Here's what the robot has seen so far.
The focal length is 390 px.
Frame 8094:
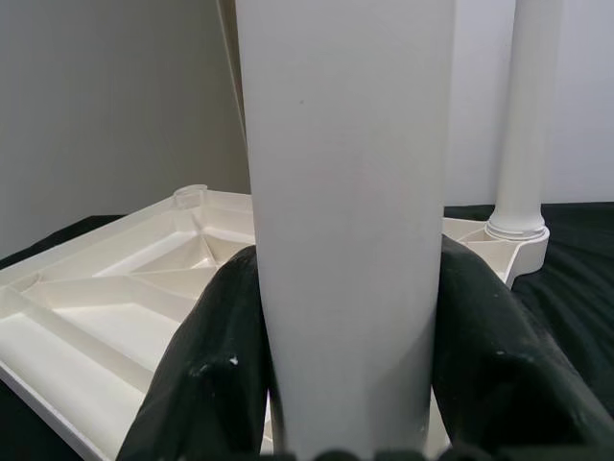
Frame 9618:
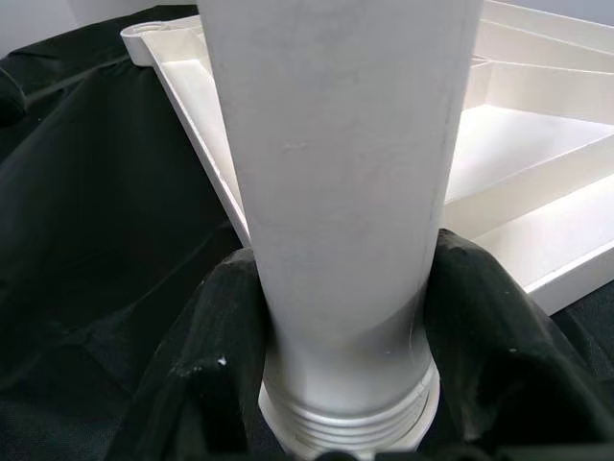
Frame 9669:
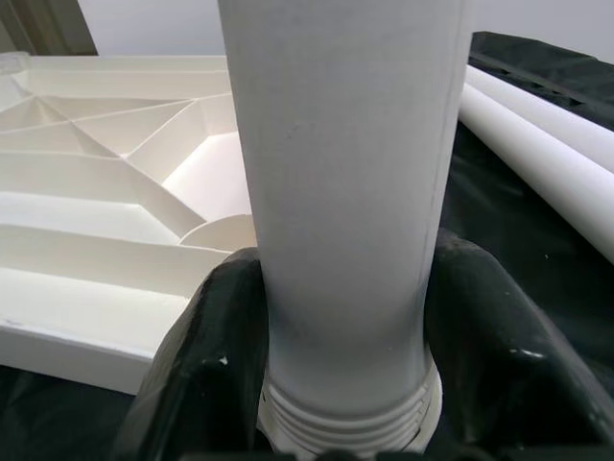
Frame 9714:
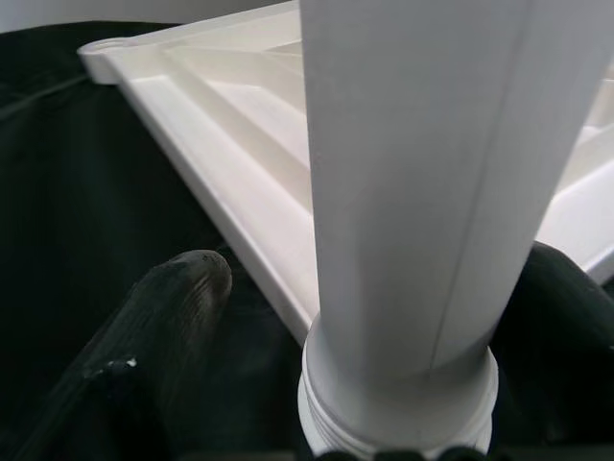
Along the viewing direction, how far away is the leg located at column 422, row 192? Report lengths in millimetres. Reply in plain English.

Looks like 53 mm.

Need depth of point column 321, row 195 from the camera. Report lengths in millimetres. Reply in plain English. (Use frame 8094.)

Maybe 58 mm.

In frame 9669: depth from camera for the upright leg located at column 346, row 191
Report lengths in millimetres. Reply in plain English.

Close to 60 mm.

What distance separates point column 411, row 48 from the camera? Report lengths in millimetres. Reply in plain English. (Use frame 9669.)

It's about 54 mm away.

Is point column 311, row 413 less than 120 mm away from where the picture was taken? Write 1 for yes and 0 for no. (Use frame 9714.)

1

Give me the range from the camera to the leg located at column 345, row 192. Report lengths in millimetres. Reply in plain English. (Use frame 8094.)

Somewhere near 57 mm.

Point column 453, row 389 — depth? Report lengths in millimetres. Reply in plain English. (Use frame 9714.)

Looks like 73 mm.

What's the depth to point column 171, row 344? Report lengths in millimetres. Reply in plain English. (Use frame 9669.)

I'd estimate 63 mm.

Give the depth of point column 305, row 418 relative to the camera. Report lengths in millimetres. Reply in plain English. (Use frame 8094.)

69 mm from the camera.

